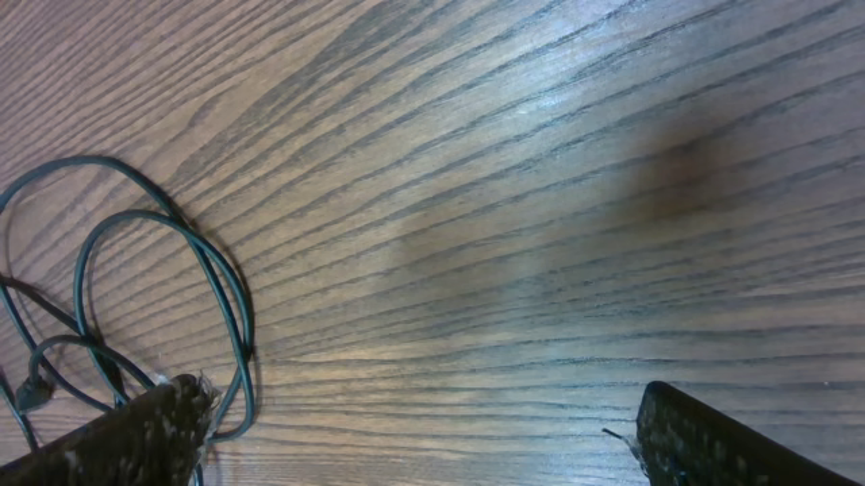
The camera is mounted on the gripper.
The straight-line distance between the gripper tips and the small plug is 35.1 centimetres.
